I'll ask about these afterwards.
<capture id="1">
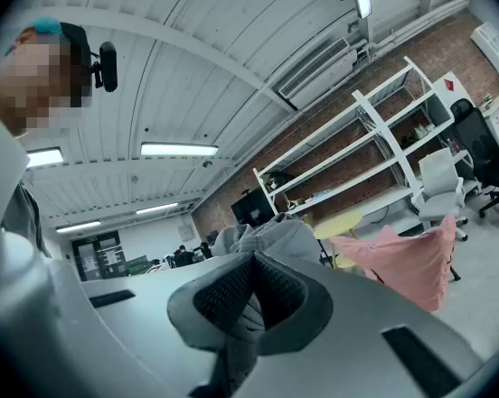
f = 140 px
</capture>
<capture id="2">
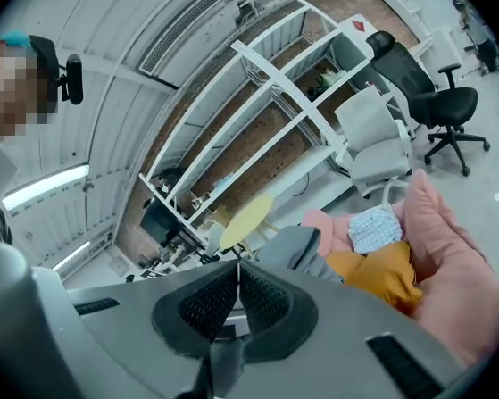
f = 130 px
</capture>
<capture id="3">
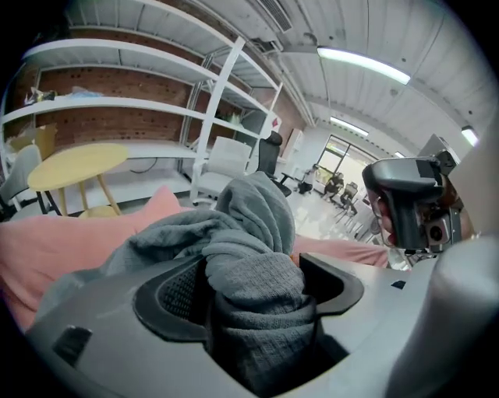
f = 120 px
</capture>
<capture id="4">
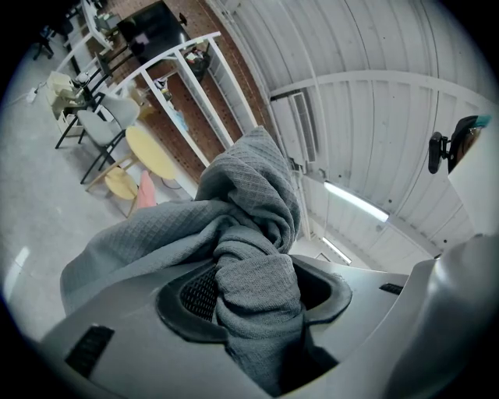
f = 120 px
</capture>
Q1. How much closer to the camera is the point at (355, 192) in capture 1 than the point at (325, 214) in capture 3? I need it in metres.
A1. 1.10 metres.

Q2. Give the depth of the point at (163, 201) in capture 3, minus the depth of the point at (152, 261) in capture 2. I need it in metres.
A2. -2.92 metres.

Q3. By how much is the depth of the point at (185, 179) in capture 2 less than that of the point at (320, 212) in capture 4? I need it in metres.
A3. 2.23 metres.

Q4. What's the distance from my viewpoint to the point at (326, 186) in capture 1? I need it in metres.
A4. 2.43 metres.

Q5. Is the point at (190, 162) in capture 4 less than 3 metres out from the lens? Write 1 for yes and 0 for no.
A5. 1

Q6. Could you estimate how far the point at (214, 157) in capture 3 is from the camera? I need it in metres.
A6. 1.44 metres.

